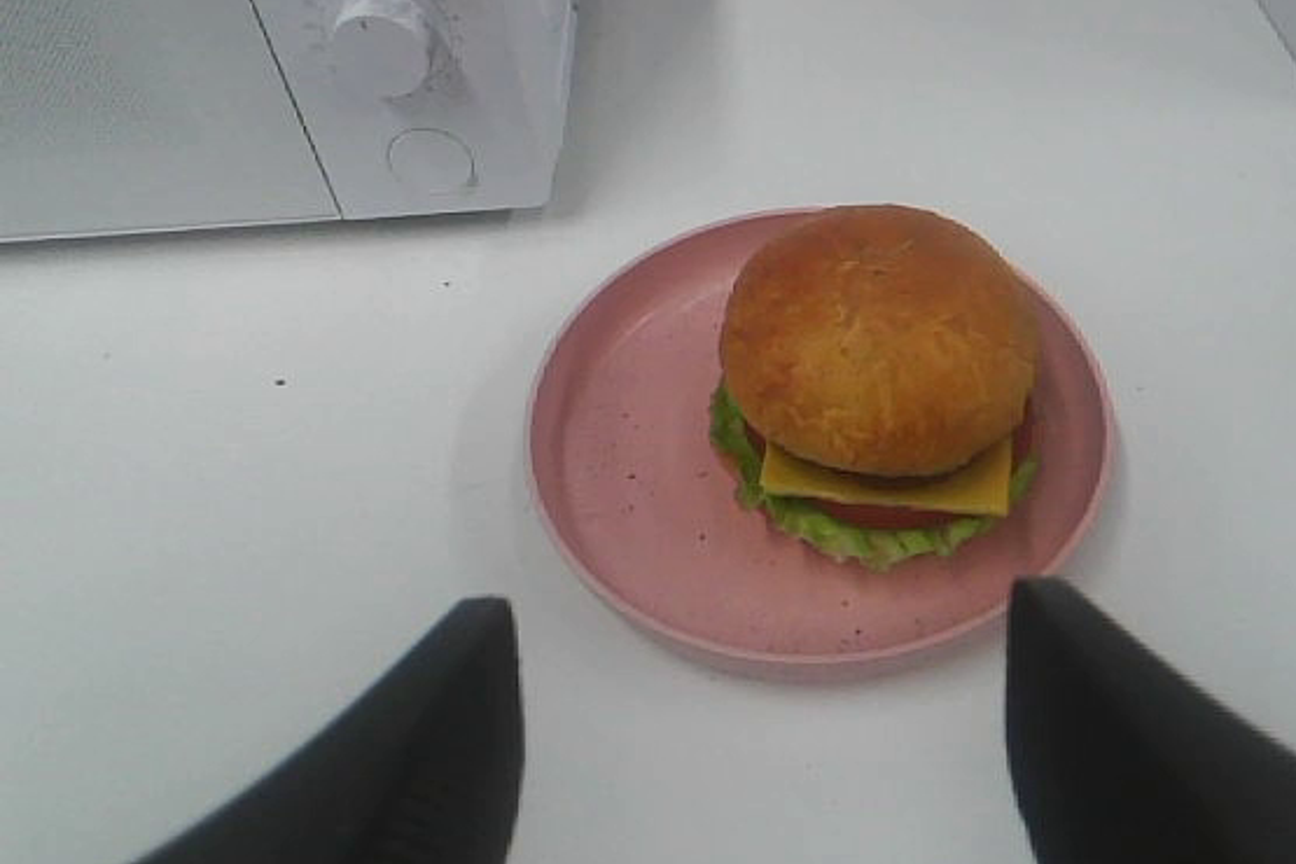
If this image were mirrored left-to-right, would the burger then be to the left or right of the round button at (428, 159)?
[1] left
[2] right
1
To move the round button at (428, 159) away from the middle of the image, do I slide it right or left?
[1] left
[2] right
1
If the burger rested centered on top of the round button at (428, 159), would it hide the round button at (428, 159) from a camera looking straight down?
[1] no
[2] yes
2
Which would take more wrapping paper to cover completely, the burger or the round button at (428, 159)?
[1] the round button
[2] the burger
2
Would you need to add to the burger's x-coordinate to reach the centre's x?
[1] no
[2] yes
1
